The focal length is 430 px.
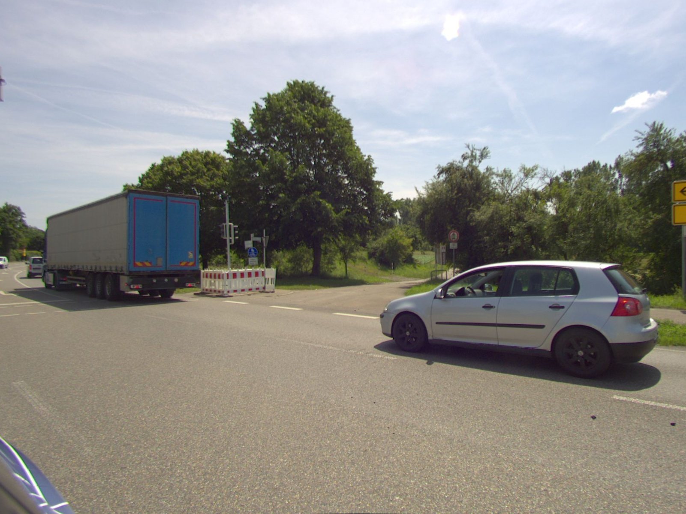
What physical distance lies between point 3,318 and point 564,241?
2109 cm

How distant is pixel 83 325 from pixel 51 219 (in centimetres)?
1656

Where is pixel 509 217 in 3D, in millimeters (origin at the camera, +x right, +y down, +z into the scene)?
(8680, -1993, 21945)

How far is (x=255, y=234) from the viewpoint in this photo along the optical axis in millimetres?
28195

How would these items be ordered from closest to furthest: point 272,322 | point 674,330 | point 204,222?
1. point 674,330
2. point 272,322
3. point 204,222

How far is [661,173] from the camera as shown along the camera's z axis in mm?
18469

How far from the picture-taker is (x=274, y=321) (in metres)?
11.1

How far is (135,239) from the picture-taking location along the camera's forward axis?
14.8 metres

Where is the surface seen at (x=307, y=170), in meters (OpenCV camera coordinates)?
(-2.35, -5.57, 28.43)

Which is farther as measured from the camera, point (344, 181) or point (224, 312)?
point (344, 181)

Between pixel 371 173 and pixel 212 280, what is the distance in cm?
1419

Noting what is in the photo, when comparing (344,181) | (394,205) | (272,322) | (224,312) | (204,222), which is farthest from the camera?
(344,181)

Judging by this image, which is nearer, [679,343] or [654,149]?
[679,343]

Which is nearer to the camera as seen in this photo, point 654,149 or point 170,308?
point 170,308

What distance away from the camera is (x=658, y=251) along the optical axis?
1718 cm

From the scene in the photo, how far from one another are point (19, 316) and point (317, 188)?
59.6 ft

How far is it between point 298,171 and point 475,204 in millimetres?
11091

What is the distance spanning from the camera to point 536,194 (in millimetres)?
21748

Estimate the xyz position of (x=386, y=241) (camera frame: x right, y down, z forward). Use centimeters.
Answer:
(459, -153, 4407)

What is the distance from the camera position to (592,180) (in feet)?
59.7

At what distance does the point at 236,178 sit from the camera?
2844 centimetres

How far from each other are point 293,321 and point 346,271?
27.0 m

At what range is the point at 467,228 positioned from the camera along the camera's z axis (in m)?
23.3
